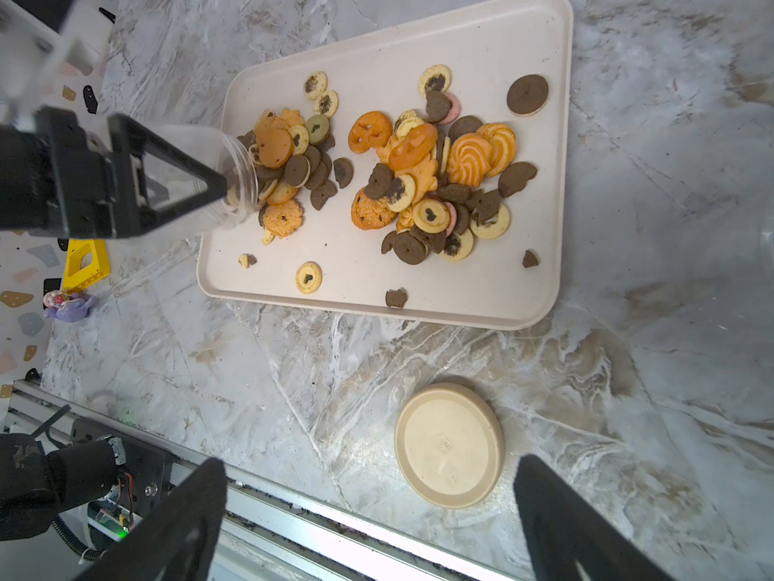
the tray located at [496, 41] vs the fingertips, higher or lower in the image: higher
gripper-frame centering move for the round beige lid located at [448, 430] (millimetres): 57 right, 114 down
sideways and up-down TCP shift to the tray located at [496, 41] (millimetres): 108 right, 142 up
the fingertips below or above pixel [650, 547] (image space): above
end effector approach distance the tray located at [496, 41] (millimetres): 289
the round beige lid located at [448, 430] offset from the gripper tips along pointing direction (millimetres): 115
